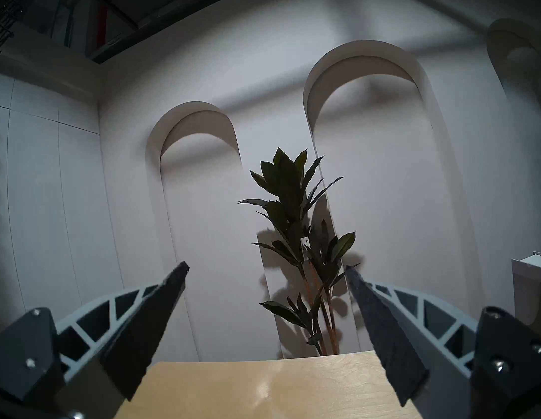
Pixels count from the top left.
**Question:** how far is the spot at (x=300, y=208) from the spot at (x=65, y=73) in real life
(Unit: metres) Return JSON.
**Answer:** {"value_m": 2.17}

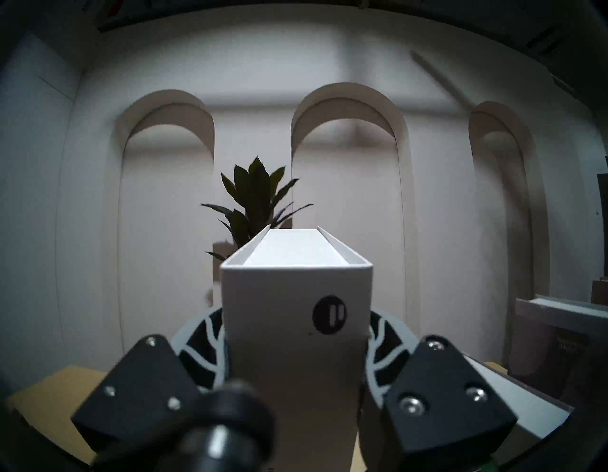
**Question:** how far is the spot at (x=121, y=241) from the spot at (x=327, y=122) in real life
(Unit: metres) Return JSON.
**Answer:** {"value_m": 1.75}

